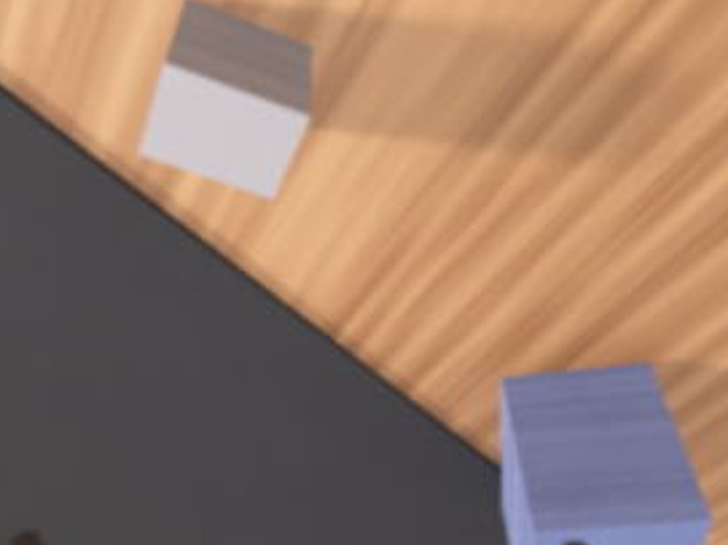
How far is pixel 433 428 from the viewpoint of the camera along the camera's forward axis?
24.1 cm

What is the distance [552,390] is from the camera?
221 millimetres

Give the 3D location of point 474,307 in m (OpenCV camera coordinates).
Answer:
(0.029, 0.010, 0.212)

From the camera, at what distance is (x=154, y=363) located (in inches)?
8.59

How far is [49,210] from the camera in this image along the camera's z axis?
182 millimetres

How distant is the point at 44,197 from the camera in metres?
0.180

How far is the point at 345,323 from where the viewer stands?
0.214 m

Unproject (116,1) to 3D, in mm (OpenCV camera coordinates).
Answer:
(-49, -53, 154)

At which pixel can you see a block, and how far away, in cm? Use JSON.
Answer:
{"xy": [229, 100], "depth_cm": 13.8}

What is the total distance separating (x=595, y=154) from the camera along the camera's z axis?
0.599 ft

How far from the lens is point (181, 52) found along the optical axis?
0.138 meters
